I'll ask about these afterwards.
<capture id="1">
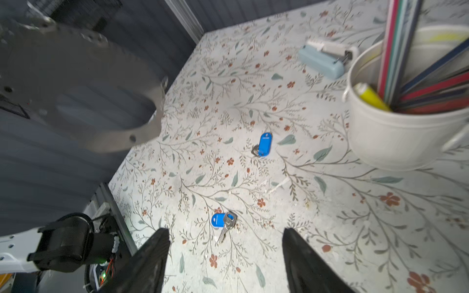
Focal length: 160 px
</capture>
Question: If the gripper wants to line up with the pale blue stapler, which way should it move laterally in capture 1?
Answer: Right

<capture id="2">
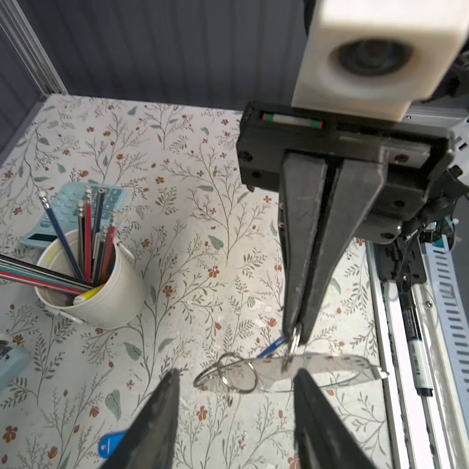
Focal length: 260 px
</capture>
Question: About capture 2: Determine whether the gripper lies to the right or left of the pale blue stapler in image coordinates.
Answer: Right

